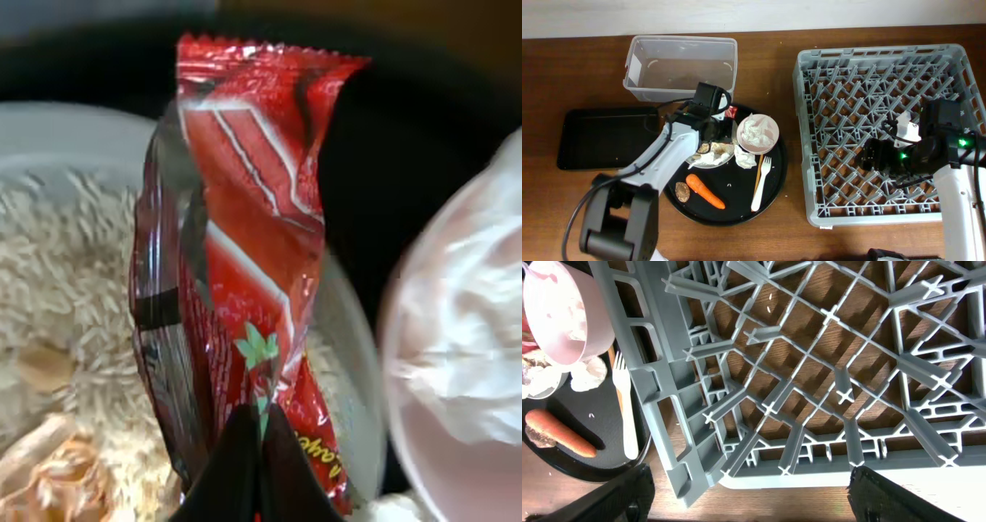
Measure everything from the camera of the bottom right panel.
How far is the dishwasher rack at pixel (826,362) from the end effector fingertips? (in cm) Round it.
18 cm
